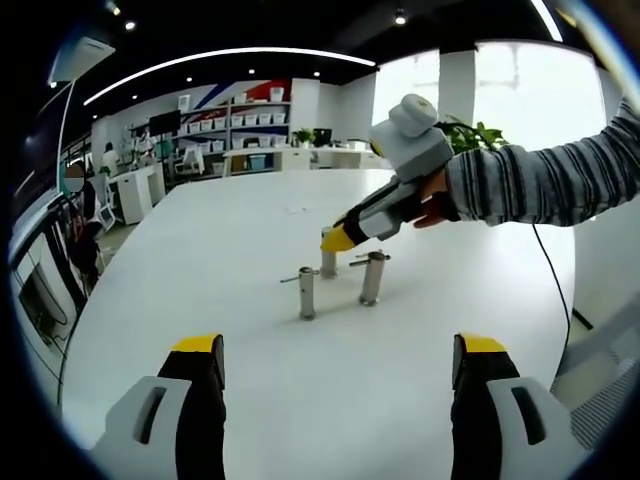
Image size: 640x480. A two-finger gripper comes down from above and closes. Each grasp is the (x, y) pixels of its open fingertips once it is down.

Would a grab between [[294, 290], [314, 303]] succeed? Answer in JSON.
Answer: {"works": true}

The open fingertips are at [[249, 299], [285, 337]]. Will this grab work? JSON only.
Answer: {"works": false, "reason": "misses"}

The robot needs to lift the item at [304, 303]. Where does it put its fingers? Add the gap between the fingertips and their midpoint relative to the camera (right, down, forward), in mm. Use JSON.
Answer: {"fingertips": [[280, 294], [337, 295]], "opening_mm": 59, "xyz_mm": [-25, 50, 210]}

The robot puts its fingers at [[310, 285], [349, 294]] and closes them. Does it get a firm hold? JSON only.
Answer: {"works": false, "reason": "misses"}

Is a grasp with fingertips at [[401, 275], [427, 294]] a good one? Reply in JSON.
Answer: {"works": false, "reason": "misses"}

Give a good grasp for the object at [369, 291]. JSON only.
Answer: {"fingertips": [[354, 274], [390, 281]]}

